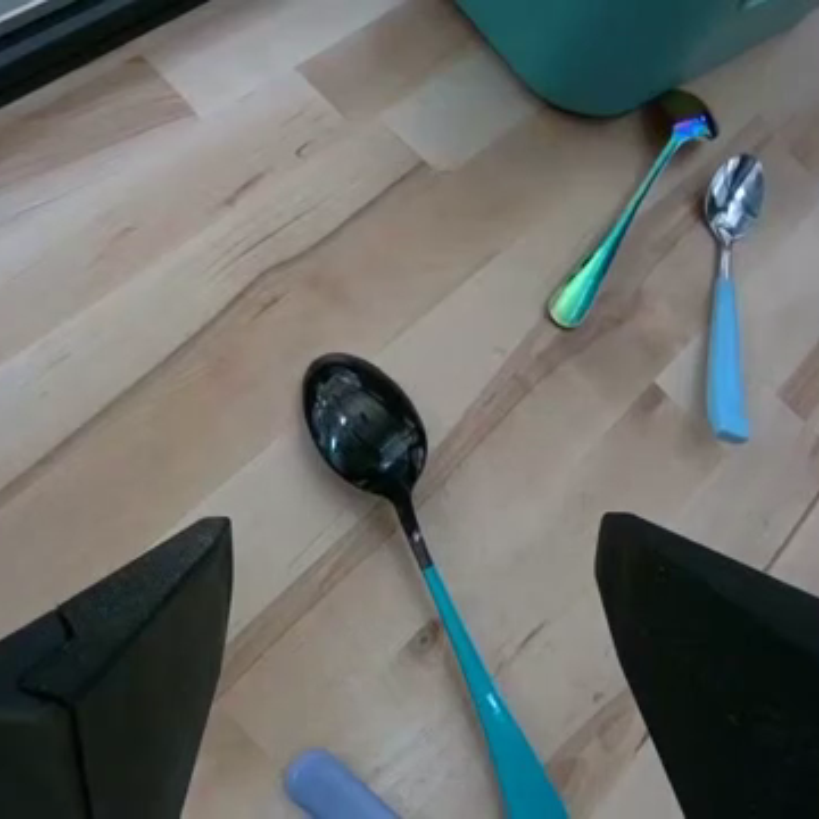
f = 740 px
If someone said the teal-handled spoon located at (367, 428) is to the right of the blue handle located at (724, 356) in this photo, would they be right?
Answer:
No
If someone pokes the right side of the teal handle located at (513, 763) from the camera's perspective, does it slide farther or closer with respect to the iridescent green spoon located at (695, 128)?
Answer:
Farther
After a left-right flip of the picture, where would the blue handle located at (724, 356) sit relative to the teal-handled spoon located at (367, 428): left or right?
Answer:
Left
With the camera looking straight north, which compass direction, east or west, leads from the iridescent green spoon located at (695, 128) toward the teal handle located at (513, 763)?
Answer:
West
